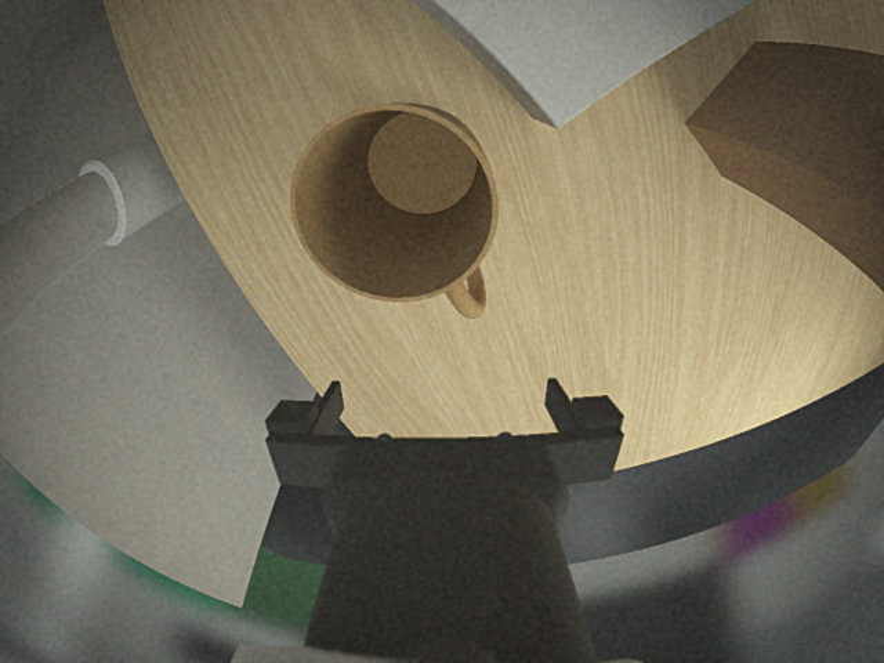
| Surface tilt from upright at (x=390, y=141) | 90 degrees |
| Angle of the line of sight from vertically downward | 39 degrees |
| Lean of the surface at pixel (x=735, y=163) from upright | 0 degrees |
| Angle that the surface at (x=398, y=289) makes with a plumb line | 0 degrees |
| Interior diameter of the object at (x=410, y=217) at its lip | 8 cm |
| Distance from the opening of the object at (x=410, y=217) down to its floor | 9 cm |
